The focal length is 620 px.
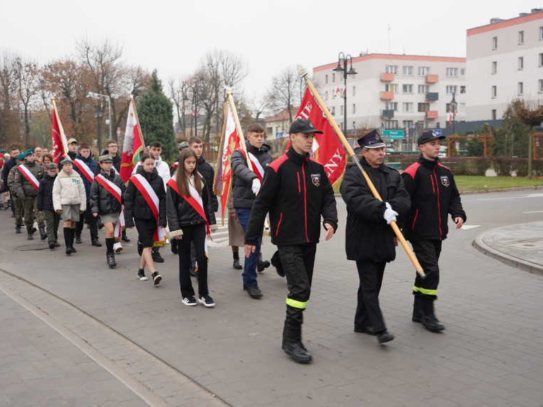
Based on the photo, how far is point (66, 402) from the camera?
4.35 meters

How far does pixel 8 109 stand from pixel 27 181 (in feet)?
177

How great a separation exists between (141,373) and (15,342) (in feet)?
4.90

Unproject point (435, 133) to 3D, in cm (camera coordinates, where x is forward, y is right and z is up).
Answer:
(613, 162, 69)

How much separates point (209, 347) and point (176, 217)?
2.00 metres

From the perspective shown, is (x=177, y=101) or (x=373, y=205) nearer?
(x=373, y=205)

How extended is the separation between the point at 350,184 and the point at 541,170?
86.9 ft

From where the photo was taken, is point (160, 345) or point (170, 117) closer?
point (160, 345)

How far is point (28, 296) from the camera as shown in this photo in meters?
7.80

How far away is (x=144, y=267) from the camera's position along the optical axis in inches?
351

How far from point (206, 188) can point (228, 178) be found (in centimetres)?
162

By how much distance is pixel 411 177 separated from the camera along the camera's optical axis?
601cm

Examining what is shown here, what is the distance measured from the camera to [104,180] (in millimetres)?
10127

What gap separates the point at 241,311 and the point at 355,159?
2.27 meters

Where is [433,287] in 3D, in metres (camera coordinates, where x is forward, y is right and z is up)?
(5.96, 1.55, -0.80)

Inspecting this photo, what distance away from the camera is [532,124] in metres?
31.0

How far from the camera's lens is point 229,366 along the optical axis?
510 centimetres

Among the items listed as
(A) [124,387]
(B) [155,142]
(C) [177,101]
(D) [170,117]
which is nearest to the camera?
(A) [124,387]

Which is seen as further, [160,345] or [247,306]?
[247,306]

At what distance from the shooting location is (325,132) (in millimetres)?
7396

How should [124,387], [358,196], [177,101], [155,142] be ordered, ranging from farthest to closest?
[177,101] > [155,142] > [358,196] > [124,387]

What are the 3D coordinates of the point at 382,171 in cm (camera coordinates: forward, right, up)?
(581, 104, 30)

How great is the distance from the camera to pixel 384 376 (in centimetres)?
481
